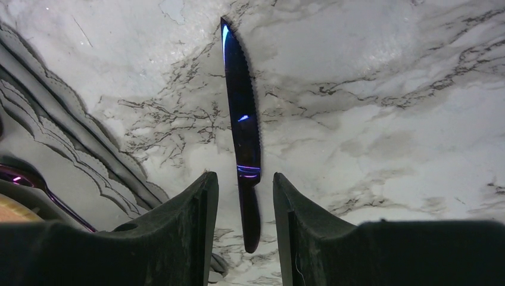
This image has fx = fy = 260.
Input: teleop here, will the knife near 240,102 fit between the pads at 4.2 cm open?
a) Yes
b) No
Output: a) Yes
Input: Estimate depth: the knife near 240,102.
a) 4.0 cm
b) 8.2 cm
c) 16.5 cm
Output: c) 16.5 cm
